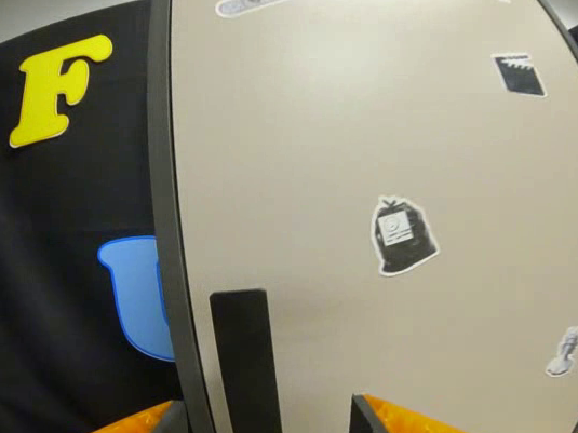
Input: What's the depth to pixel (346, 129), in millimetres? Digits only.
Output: 213
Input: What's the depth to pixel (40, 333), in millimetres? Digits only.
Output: 625
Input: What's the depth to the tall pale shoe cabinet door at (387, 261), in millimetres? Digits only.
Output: 208
